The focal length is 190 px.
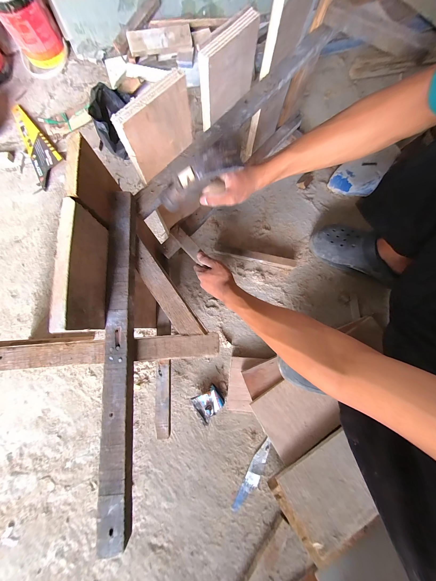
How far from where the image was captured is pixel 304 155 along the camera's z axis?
13.04 inches

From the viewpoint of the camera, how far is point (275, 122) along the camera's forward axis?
0.519m

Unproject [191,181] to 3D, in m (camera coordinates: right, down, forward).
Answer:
(-0.037, -0.151, 0.265)

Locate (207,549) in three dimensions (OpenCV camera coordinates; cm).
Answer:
(-2.3, 58.4, 43.3)

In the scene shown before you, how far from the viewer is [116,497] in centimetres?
21.5

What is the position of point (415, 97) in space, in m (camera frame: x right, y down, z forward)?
(0.267, -0.261, 0.260)

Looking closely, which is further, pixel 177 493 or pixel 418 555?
pixel 177 493

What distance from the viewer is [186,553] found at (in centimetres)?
43.1

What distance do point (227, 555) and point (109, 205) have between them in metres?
0.764

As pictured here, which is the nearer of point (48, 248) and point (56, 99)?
point (48, 248)

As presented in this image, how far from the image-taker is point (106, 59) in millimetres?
681

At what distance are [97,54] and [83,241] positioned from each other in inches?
37.77

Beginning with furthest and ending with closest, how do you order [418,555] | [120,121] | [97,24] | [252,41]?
1. [97,24]
2. [252,41]
3. [120,121]
4. [418,555]

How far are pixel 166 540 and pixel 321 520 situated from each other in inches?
13.70

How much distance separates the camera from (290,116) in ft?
1.909

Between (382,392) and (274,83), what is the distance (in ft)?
1.696

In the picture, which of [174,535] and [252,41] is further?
[174,535]

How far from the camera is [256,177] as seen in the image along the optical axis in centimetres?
35.0

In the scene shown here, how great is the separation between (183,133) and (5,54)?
38.67 inches

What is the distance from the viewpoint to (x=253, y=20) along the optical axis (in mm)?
268

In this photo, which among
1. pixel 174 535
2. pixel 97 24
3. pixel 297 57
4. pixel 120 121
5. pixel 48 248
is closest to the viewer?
pixel 120 121

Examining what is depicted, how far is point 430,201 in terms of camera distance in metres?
0.359

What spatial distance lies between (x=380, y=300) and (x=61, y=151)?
1.098 metres
